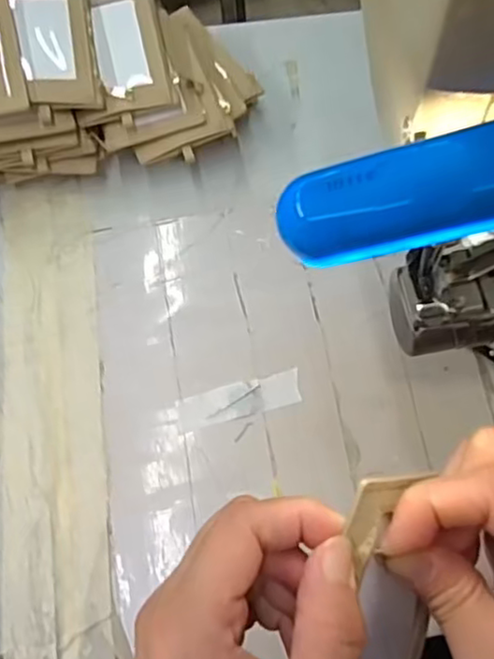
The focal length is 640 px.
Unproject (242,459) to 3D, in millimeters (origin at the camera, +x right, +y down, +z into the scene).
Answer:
(-3, 86, 416)

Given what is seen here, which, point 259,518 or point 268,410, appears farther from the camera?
point 268,410

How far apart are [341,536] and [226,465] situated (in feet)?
0.714

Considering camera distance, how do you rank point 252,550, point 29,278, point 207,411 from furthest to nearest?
point 29,278, point 207,411, point 252,550

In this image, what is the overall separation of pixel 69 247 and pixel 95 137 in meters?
0.081

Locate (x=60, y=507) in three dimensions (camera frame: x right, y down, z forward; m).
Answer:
(-0.119, 0.114, 0.406)

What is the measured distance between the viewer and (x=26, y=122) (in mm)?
451

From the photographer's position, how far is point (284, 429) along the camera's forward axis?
42.6 cm

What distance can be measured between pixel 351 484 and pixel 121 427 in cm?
15.8

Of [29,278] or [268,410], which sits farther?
[29,278]

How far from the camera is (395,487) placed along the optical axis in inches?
8.15

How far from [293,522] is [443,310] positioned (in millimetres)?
145

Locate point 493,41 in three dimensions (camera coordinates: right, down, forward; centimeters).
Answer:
(5.0, -5.8, 13.3)

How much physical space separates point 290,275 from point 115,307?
0.128 meters

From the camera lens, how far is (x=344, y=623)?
18.3 cm

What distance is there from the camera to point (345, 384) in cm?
43.7

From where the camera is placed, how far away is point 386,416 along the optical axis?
429 millimetres

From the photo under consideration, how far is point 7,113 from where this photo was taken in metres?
0.449

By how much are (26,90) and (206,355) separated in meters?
0.212

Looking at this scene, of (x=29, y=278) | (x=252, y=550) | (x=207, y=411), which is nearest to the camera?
(x=252, y=550)

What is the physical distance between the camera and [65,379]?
0.443 m

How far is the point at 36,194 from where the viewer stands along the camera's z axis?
508 mm
